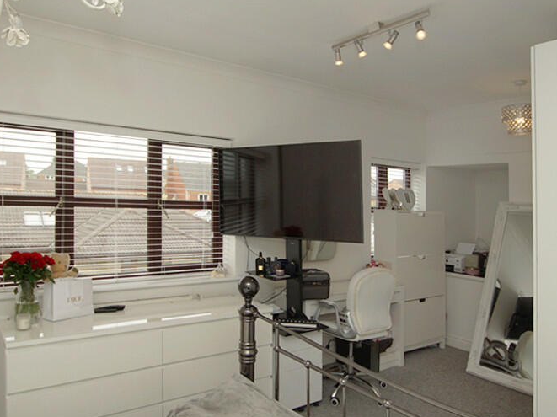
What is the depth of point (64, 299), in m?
2.386
